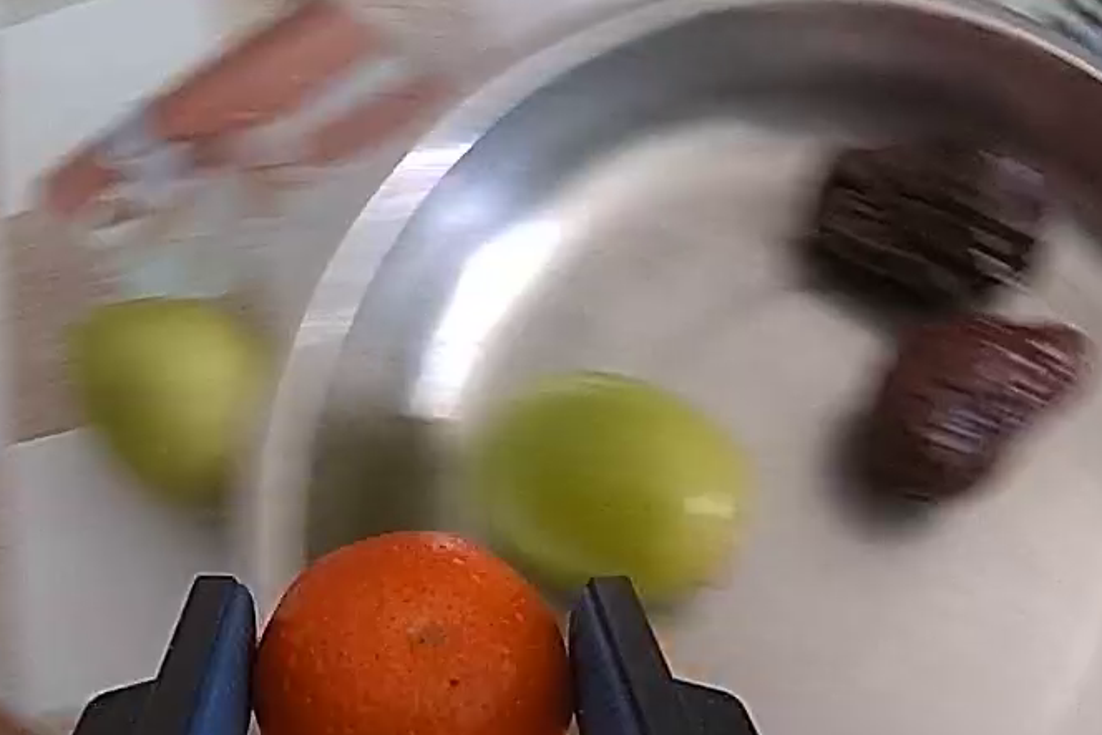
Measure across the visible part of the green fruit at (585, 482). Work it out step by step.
True size ≈ 4.8 cm
Endpoints: (475, 468), (745, 503)
Apparent size = √((745 - 475)² + (503 - 468)²) = 272 px
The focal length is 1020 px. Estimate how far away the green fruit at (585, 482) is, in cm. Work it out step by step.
Depth = focal length · true size / apparent size = 1020 · 4.8 / 272 = 18.0 cm
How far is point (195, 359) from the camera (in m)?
0.18
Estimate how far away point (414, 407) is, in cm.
19.9
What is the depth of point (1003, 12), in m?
0.19
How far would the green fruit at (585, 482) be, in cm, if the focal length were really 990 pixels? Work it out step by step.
Depth = focal length · true size / apparent size = 990 · 4.8 / 272 = 17.5 cm
